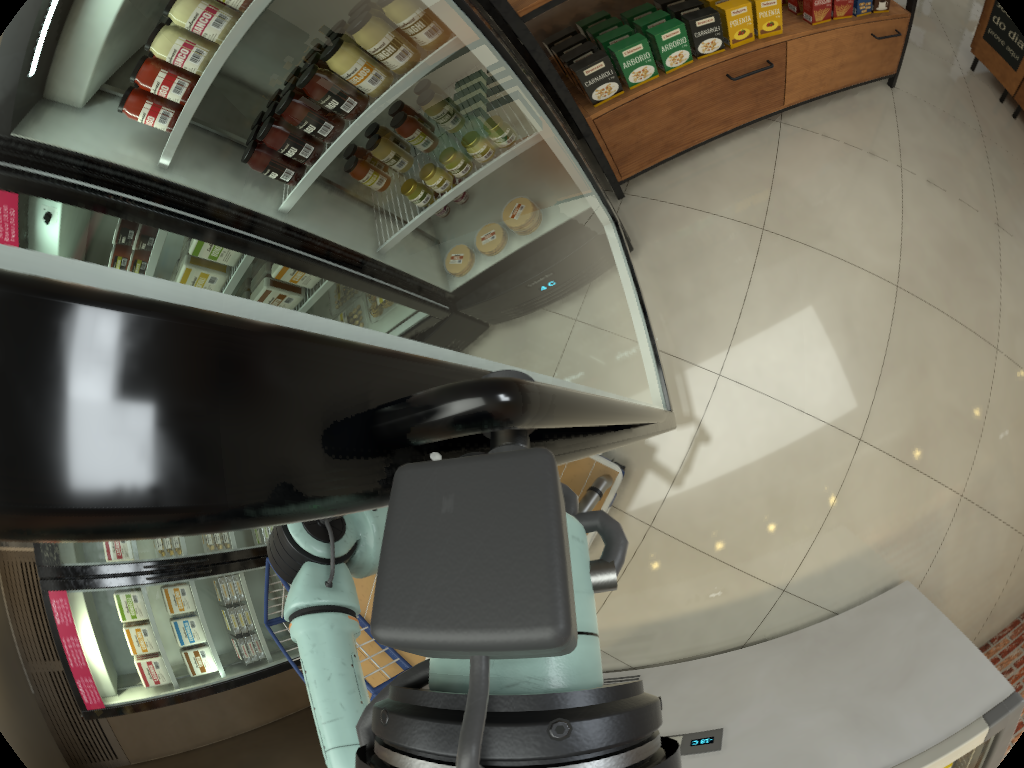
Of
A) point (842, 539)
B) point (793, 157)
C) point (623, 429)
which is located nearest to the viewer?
point (623, 429)

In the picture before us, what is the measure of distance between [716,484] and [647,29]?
156.7cm

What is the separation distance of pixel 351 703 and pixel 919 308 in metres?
1.928

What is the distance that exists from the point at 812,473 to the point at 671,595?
712 millimetres

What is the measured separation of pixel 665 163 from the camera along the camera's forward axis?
1.369 m

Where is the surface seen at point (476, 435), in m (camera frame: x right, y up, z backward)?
(-0.014, -0.020, -0.146)

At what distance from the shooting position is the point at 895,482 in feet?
2.674

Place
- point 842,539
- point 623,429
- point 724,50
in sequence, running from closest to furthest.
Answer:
point 623,429 → point 724,50 → point 842,539

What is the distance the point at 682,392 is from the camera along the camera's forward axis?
1.292 metres

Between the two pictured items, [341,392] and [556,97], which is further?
[556,97]

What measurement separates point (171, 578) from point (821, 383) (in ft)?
9.537

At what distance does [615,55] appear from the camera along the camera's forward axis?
2.573ft

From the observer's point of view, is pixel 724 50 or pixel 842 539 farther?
pixel 842 539

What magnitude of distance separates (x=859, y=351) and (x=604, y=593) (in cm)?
139.1

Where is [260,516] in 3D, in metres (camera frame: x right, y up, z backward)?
(-0.056, -0.029, -0.066)

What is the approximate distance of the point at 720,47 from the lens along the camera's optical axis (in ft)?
2.426

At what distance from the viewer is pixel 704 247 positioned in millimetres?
1278

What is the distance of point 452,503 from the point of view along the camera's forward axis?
0.061 metres

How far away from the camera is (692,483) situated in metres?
1.238

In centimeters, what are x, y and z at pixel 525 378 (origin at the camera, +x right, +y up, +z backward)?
(0.5, 0.2, -12.9)

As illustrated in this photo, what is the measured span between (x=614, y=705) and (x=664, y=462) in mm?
1393

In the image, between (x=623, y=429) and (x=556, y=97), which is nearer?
(x=623, y=429)

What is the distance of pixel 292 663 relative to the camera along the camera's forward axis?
2.131ft
